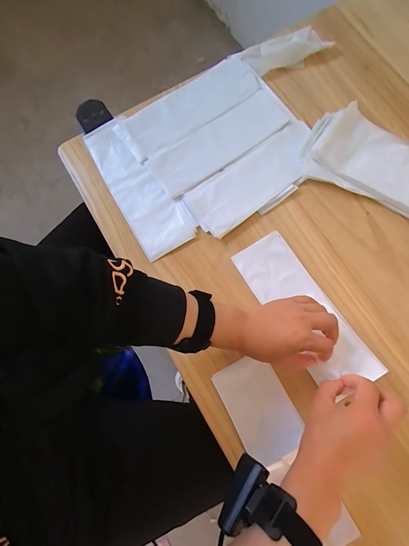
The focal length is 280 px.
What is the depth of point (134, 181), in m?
0.46
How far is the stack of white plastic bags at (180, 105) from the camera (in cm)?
49.1
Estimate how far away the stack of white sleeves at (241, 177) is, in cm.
46.1
